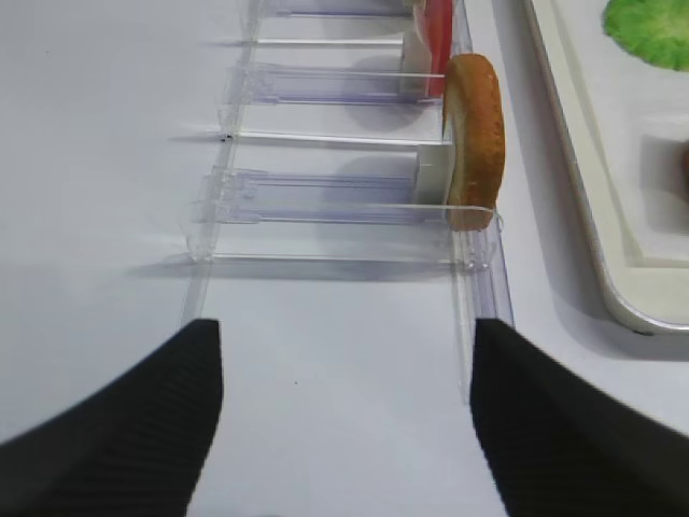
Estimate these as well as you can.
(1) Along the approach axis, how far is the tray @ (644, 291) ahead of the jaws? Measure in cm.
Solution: 16.0 centimetres.
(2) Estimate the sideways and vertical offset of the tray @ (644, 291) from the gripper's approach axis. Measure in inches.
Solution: 6.6 inches right, then 2.7 inches down.
